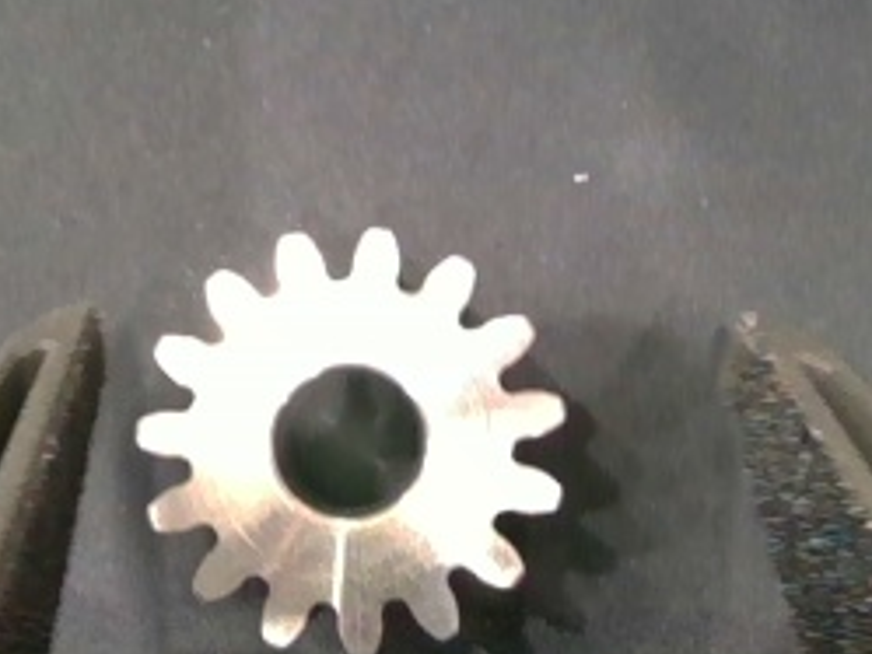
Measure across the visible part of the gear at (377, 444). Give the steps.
Physical span ≈ 3.8 cm
Edge pixels: (138, 434), (512, 450)
Span in pixels = √((512 - 138)² + (450 - 434)²) = 374 px
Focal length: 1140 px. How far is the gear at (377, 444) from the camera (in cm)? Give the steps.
Depth = focal length · physical span / span in pixels = 1140 · 3.8 / 374 = 11.6 cm
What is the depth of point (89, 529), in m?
0.136
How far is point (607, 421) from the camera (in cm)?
13.5
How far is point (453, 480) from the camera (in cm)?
11.7
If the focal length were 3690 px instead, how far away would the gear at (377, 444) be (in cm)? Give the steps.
Depth = focal length · physical span / span in pixels = 3690 · 3.8 / 374 = 37.5 cm
